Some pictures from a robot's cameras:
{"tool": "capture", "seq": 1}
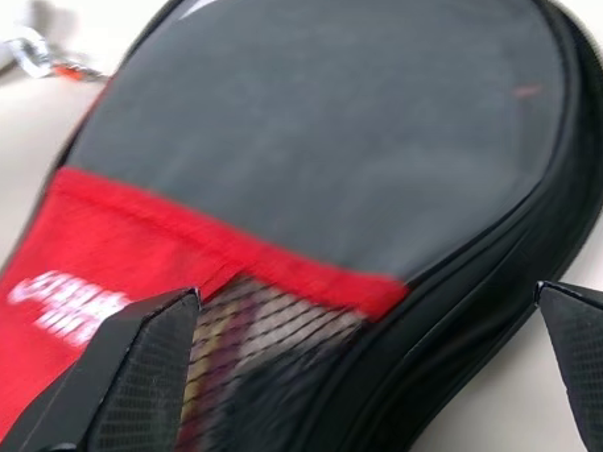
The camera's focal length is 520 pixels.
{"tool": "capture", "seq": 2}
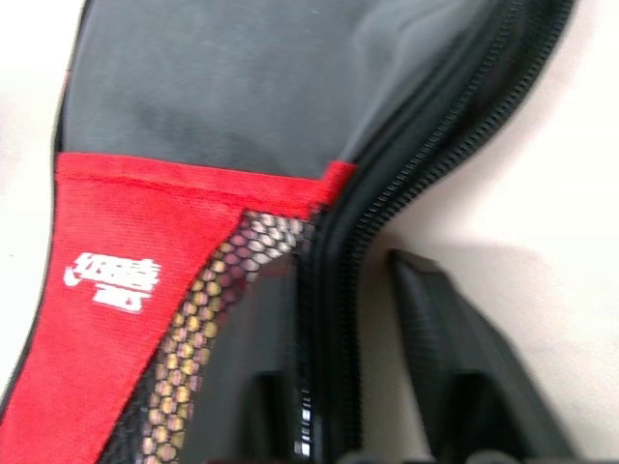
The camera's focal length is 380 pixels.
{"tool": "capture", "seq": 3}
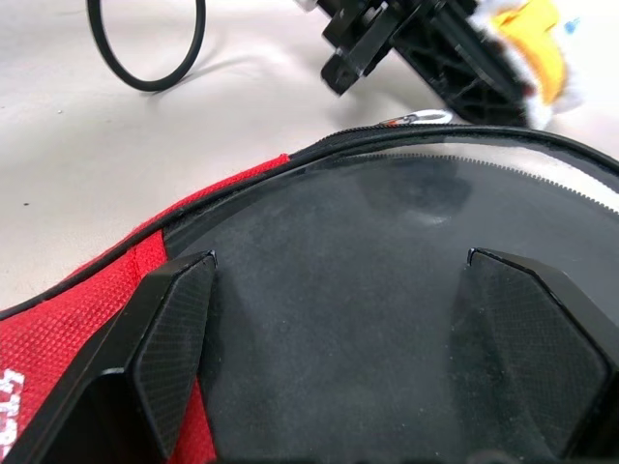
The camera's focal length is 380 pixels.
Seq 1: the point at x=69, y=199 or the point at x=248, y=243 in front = point at x=248, y=243
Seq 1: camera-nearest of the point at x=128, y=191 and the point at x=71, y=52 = point at x=128, y=191
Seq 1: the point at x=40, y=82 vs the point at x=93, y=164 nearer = point at x=93, y=164
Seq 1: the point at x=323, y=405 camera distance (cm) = 12.2
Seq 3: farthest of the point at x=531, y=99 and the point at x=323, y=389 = point at x=531, y=99
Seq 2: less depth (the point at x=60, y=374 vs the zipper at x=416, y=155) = zipper at x=416, y=155
